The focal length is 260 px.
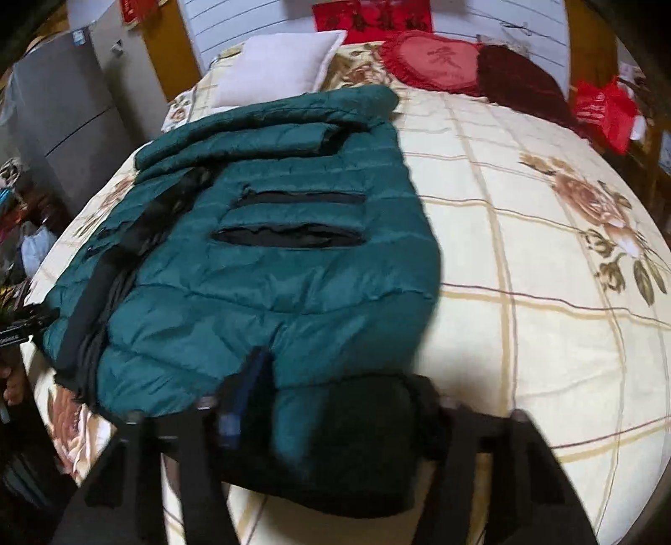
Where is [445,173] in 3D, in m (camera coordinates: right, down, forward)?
(0.130, -0.119, 0.235)

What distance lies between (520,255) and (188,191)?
12.43 inches

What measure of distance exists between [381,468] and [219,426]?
6.0 centimetres

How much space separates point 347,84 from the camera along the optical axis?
28.03 inches

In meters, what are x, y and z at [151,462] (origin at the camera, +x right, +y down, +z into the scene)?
(-0.051, 0.053, 0.049)

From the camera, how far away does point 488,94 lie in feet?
1.885

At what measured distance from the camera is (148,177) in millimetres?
311

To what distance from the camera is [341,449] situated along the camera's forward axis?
8.2 centimetres

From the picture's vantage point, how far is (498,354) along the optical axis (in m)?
0.119

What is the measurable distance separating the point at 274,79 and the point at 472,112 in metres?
0.592

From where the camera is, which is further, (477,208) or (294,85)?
(294,85)

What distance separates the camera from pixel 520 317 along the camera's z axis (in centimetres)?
12.8

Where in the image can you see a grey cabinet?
[63, 105]

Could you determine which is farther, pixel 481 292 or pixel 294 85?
pixel 294 85

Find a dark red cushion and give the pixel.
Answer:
(520, 80)

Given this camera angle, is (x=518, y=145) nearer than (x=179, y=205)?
No

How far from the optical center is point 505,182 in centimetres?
21.4

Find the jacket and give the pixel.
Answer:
[273,273]

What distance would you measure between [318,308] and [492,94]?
3.292 ft

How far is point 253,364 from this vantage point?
9.8 centimetres
